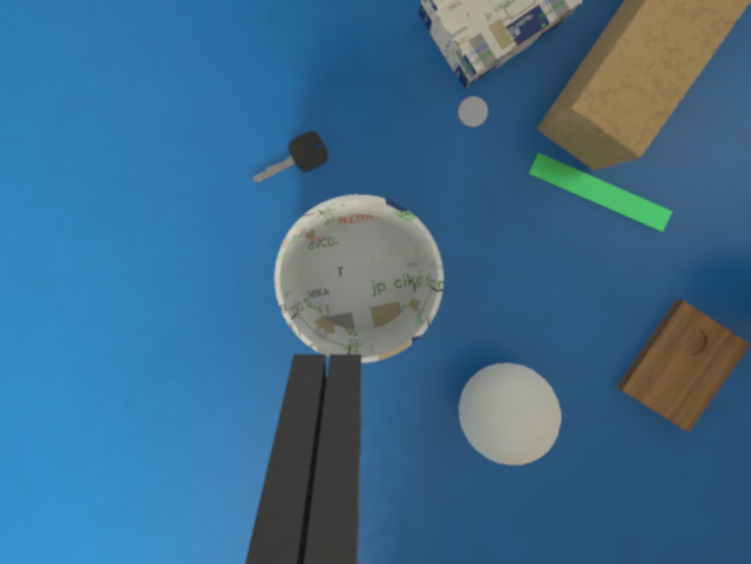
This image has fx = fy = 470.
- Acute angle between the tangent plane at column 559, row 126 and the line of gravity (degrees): 0°
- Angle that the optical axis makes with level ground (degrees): 84°
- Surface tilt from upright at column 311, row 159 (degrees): 90°
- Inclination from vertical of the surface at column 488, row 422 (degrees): 51°
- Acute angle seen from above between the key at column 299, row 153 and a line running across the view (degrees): 27°
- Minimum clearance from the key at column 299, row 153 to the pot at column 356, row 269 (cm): 4 centimeters
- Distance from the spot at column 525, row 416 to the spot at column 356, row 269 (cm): 15 centimeters
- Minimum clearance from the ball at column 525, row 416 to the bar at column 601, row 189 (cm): 13 centimeters
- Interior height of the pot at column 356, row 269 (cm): 5 centimeters
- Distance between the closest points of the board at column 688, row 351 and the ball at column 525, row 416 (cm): 6 centimeters
